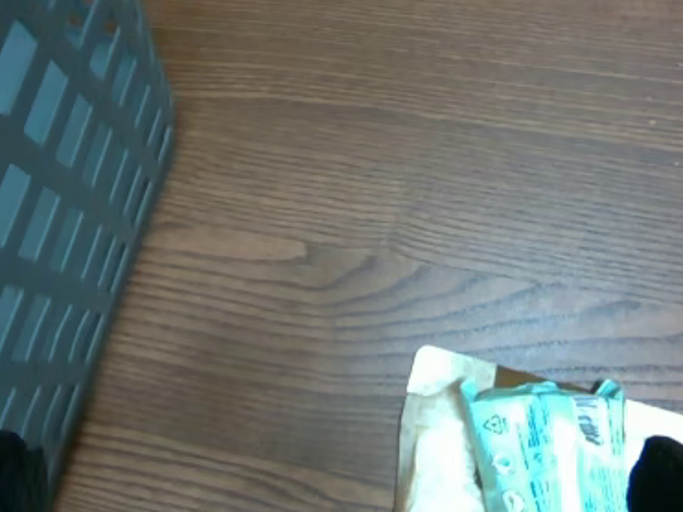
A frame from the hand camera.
Would the barcode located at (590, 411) be in the half of this photo touching the neighbouring image if the neighbour went on the right? Return JSON.
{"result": "yes"}

If only the barcode can be moved, which way, left or right, should it go in the camera image to line up with the gripper? Return JSON.
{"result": "left"}

